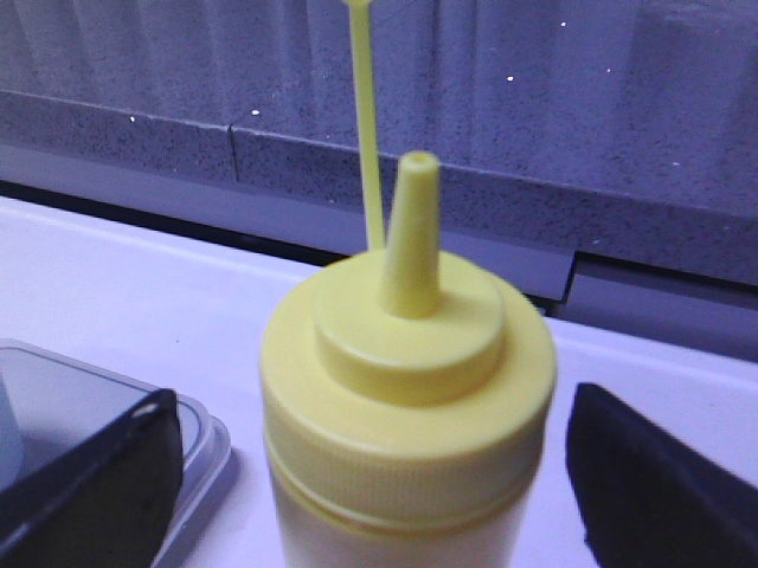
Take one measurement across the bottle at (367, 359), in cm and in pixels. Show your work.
Real size ≈ 5.6 cm
Edges: (261, 359), (554, 359)
Size in pixels = 554 - 261 = 293 px
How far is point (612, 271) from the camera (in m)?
0.35
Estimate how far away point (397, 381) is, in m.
0.10
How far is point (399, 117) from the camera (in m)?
0.39
